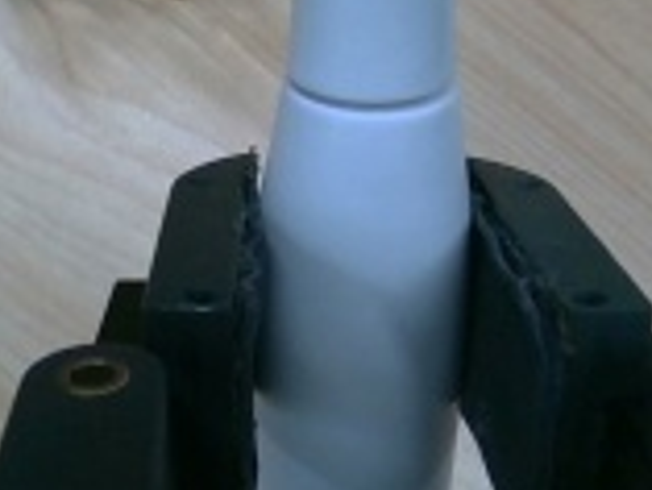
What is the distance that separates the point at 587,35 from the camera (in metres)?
0.254

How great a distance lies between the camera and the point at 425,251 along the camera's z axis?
3.44 inches

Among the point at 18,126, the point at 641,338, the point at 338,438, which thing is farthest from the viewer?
the point at 18,126

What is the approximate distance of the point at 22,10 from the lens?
247mm

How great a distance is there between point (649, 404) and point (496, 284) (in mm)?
19

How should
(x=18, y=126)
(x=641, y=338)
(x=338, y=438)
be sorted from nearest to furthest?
1. (x=641, y=338)
2. (x=338, y=438)
3. (x=18, y=126)

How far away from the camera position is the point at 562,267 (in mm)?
81

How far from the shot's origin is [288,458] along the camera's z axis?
0.099m

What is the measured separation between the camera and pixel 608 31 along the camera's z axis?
25.5 centimetres

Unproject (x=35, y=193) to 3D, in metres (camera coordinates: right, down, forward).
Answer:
(-0.078, -0.014, 0.237)

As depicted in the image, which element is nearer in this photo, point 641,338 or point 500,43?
point 641,338

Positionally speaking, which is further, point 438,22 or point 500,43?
point 500,43

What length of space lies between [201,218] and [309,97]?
1.6cm

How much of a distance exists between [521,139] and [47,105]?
0.425 ft

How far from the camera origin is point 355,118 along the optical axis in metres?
0.081

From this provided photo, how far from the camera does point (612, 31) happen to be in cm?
25.5

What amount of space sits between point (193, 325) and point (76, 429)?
0.014 m

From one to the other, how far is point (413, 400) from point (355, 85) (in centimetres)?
3.4

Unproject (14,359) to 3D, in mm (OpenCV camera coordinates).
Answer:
(-79, 29, 228)

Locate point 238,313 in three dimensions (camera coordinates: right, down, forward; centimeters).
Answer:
(-0.8, 0.6, 7.8)

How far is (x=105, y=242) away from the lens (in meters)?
0.236
